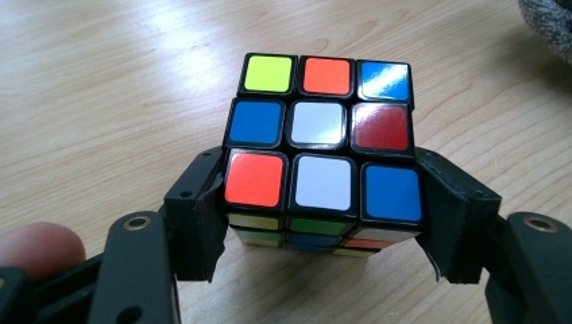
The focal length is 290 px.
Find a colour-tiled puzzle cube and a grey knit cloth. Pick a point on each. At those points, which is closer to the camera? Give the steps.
Colour-tiled puzzle cube: pixel (323, 192), depth ≈ 6.9 cm
Grey knit cloth: pixel (547, 14), depth ≈ 17.1 cm
Comparison: 6.9 < 17.1
Closer to the camera: colour-tiled puzzle cube
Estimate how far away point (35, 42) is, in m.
0.23
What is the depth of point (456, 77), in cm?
19.5
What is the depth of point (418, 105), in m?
0.18
